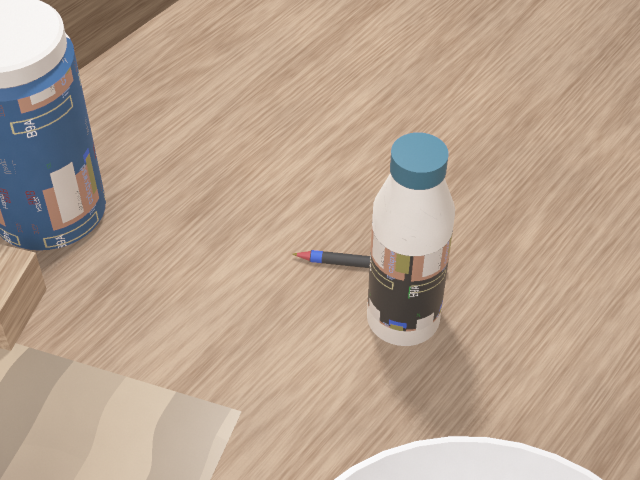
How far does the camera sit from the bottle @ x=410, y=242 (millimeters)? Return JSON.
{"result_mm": 588}
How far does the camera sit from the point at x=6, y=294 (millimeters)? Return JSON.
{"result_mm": 639}
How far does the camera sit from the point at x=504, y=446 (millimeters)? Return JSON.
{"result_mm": 530}
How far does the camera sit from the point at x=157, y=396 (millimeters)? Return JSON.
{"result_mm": 635}
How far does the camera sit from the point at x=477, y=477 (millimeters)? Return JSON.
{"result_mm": 545}
